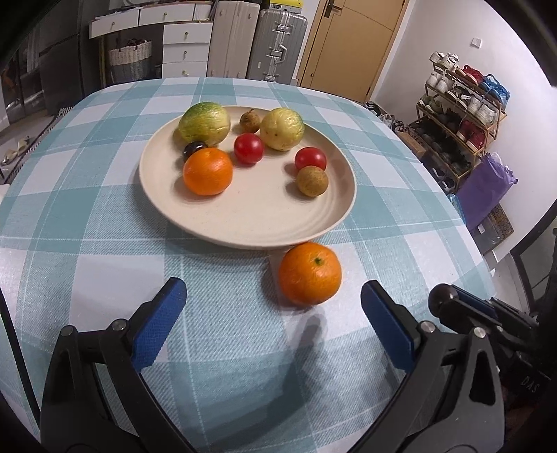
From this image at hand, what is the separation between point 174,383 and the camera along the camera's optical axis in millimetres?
84

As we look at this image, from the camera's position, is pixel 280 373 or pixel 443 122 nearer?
pixel 280 373

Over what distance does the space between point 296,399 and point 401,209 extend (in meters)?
0.229

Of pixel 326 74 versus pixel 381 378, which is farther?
pixel 326 74

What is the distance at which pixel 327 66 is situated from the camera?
5.724 ft

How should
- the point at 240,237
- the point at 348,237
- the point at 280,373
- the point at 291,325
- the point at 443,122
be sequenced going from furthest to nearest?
the point at 443,122 → the point at 348,237 → the point at 240,237 → the point at 291,325 → the point at 280,373

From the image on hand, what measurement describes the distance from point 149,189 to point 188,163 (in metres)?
0.036

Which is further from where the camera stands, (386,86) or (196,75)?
(386,86)

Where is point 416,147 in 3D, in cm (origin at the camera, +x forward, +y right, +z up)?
(125.3, 104.6, 51.8)

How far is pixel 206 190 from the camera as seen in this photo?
6.03 inches

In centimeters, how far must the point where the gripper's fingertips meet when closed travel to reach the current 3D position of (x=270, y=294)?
1.6

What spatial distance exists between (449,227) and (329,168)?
0.697 ft

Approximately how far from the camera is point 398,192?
0.249 metres

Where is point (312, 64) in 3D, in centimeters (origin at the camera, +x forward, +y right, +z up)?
(171.9, 38.8, 154.3)

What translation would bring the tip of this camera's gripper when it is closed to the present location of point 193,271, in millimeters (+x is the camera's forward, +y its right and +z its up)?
(1, -52, 0)

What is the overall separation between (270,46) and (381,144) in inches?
53.75

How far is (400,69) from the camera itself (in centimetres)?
158.4

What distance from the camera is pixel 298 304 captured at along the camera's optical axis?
0.134 metres

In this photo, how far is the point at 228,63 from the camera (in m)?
1.220

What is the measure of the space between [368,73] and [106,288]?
267.0 centimetres

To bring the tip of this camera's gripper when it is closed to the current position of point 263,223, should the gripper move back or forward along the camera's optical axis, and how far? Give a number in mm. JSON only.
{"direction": "forward", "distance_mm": 35}

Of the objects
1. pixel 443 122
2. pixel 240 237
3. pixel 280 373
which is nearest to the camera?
pixel 280 373

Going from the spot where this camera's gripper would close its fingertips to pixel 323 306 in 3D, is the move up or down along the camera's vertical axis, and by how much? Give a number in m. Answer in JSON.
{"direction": "down", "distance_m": 0.025}

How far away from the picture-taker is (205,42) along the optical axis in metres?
1.052

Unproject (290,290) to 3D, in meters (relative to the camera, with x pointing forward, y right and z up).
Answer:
(0.118, 0.010, -0.041)

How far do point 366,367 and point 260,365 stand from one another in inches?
2.92

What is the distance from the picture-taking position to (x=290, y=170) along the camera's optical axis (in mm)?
212
